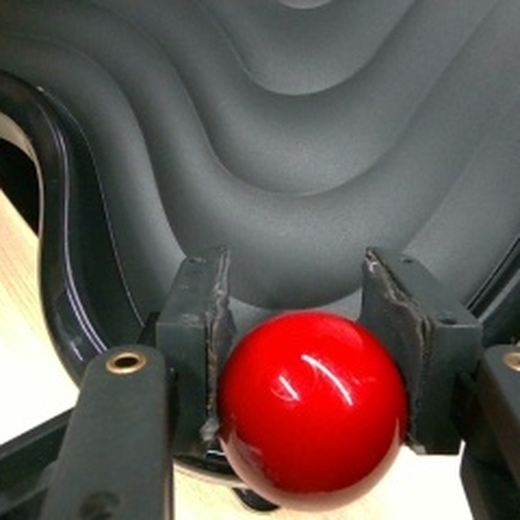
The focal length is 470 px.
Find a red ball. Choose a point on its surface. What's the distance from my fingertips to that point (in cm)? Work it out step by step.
Where the fingertips would meet: at (292, 287), depth: about 11.2 cm
Red ball: at (310, 391), depth: about 7.4 cm
Ahead = object depth - fingertip depth = 7.4 - 11.2 = -3.8 cm
Right of the fingertips: about 0.0 cm
Down from the fingertips: about 1.4 cm
Distance = sqrt(ahead^2 + right^2 + down^2) = sqrt((-3.8)^2 + 0.0^2 + 1.4^2) = 4.0 cm
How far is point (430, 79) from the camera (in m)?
0.16
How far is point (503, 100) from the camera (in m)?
0.15
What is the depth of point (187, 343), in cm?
7.4
